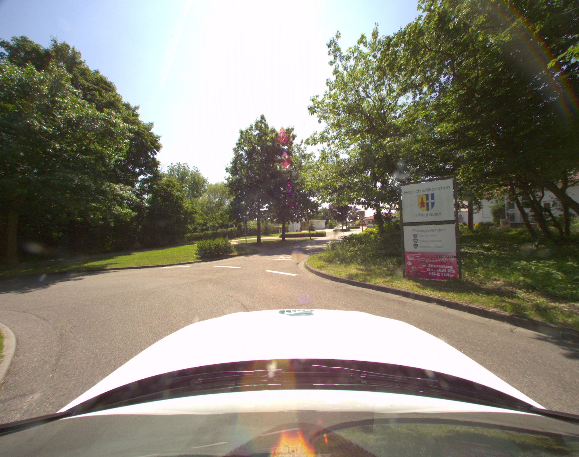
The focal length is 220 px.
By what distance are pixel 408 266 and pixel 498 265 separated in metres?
2.28

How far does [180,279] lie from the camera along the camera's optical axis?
24.2ft

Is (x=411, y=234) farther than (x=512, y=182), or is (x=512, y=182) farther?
(x=512, y=182)

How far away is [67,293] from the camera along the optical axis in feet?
19.8

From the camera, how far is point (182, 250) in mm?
18630

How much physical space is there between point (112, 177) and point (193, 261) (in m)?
12.6

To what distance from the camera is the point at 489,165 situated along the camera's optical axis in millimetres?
8933

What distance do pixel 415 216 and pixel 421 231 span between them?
440 millimetres

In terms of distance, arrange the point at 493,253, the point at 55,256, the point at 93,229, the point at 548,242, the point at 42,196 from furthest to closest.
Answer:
1. the point at 93,229
2. the point at 55,256
3. the point at 42,196
4. the point at 548,242
5. the point at 493,253

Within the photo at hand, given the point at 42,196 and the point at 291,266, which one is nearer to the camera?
the point at 291,266

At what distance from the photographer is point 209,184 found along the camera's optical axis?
1819 inches

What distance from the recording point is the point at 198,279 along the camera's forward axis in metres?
7.07

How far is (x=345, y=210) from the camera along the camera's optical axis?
52460 mm

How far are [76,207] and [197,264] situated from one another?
759 centimetres

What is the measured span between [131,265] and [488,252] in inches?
636

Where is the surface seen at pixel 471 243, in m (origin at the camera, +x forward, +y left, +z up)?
(10.86, -8.94, -0.82)

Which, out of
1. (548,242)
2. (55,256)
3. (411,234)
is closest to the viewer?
(411,234)

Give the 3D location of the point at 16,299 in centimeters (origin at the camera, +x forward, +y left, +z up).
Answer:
(565, 722, -186)

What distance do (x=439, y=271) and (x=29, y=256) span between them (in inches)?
972

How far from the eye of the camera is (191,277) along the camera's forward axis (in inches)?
293

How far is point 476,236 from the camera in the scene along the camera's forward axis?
43.0ft

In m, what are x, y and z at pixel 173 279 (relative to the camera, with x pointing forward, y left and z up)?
(7.43, 4.13, -1.75)

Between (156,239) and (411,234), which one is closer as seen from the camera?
(411,234)
